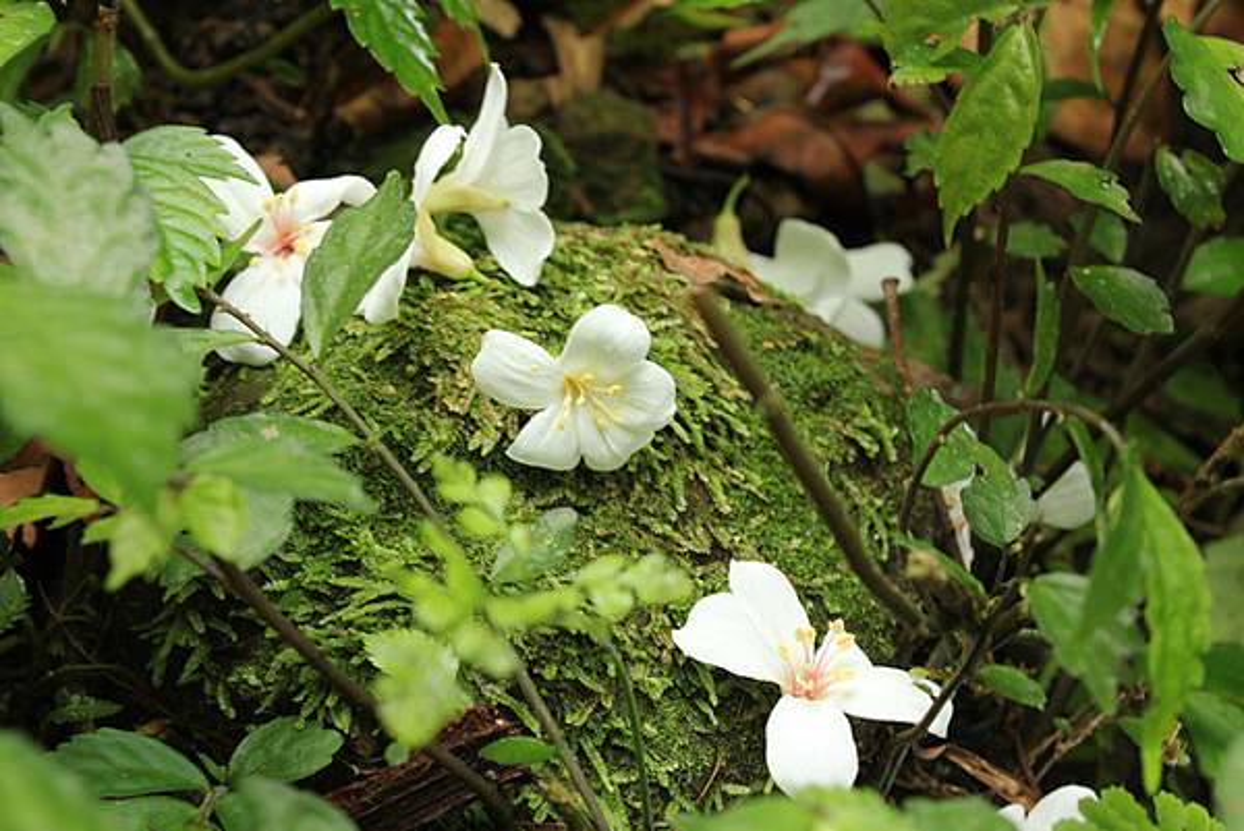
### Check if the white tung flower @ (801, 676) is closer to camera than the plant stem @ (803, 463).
no

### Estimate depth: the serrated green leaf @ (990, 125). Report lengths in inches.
19.1 in

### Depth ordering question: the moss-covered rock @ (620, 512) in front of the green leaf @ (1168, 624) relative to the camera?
no

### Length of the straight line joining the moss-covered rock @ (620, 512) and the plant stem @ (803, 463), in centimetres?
13.8 cm

